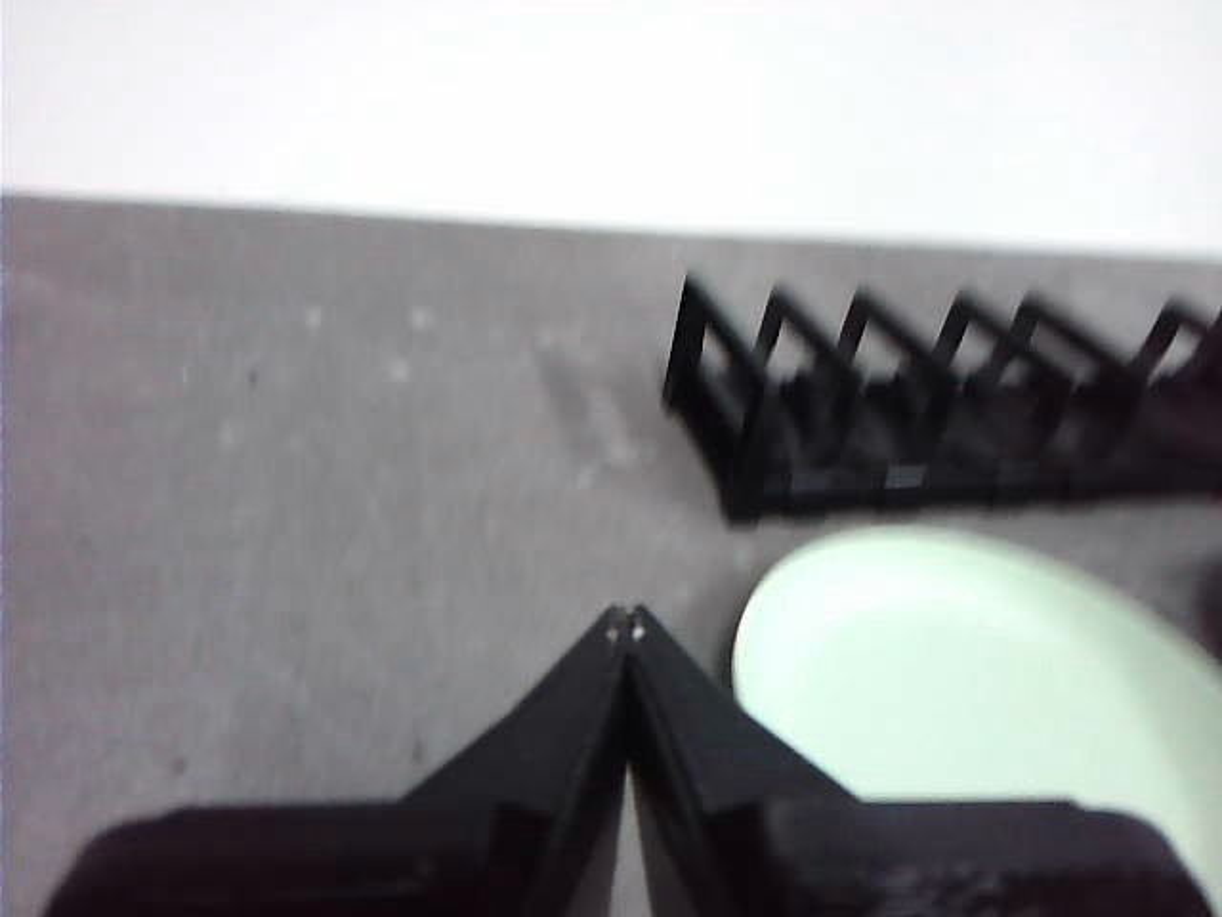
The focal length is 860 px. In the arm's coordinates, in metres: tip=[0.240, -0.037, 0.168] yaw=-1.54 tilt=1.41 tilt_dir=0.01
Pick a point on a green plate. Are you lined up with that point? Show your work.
Green plate: pixel (955, 688)
Spot straight below the gripper: below the picture
Gap right in the picture: about 0.154 m
Gap up in the picture: about 0.165 m
Picture right, in the arm's axes = (cos(yaw), sin(yaw)) = (cos(-1.54), sin(-1.54)) = (0.031, -1.000)
Picture up, in the arm's axes = (-sin(yaw), cos(yaw)) = (1.000, 0.031)
Move = gap right * picture right + gap up * picture up = 0.154 * (0.031, -1.000) + 0.165 * (1.000, 0.031) = (0.170, -0.149) m
Target = tip + move = (0.240, -0.037) + (0.170, -0.149) = (0.410, -0.186) m
Distance to move = sqrt(0.170^2 + (-0.149)^2) = 0.226 m
Lined up (within 0.02 m)? 0.226 >= 0.02, so no
